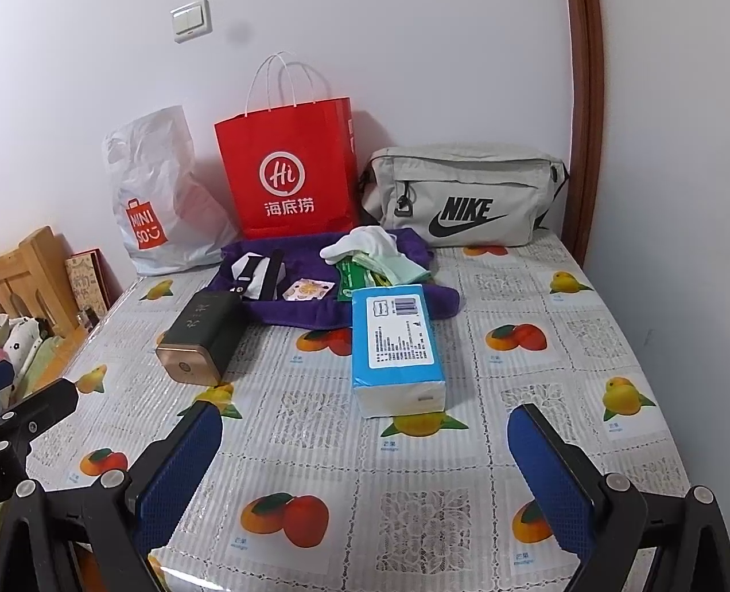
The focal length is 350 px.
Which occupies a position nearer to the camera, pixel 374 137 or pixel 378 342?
pixel 378 342

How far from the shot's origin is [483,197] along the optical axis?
1.870 feet

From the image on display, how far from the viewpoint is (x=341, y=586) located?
20.9cm

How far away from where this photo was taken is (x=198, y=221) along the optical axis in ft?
1.962

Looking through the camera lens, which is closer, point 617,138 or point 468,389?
point 468,389

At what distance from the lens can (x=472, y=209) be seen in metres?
0.577

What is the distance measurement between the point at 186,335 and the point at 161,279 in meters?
0.325

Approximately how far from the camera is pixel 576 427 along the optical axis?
11.92 inches

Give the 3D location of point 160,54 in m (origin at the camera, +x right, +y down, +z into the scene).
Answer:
(-0.446, -0.532, 0.540)

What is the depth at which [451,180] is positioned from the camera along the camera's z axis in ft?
1.873

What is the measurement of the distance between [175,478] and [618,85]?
790 mm

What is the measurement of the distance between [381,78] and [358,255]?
1.230 feet

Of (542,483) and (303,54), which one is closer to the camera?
(542,483)

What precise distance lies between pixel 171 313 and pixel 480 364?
0.493 m

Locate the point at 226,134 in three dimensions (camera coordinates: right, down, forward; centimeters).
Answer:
(-24.7, -28.9, 55.0)

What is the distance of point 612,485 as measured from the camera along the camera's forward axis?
61mm

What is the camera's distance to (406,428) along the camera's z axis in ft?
1.104

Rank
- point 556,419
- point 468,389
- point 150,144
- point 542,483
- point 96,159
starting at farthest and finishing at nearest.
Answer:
point 96,159, point 150,144, point 468,389, point 556,419, point 542,483

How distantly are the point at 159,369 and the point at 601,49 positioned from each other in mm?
966

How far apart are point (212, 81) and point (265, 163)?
25.8 cm

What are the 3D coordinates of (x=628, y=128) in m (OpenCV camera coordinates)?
(0.484, -0.314, 0.460)

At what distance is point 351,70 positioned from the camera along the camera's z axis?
584 millimetres

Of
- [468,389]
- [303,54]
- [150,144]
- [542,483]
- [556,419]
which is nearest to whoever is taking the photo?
[542,483]
